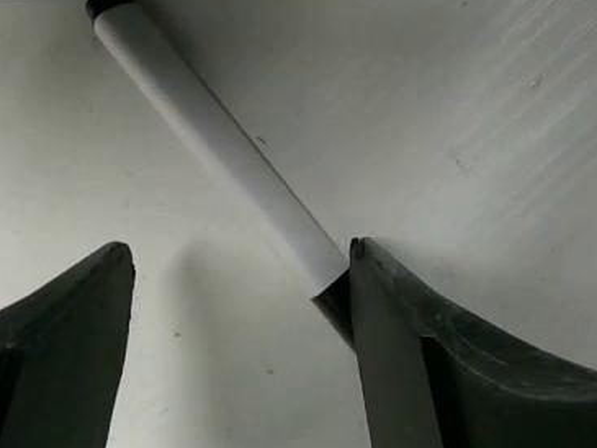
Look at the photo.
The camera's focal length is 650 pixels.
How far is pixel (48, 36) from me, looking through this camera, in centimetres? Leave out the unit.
17.3
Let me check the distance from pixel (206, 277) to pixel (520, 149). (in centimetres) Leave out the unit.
8.5
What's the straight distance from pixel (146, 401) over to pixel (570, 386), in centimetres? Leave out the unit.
14.5
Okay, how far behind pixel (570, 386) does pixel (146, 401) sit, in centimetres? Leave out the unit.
12.1
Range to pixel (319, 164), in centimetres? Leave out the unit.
15.6
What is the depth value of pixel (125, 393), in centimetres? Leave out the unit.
19.1
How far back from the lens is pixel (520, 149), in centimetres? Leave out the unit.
14.1
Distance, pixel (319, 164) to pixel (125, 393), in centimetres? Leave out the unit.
9.2
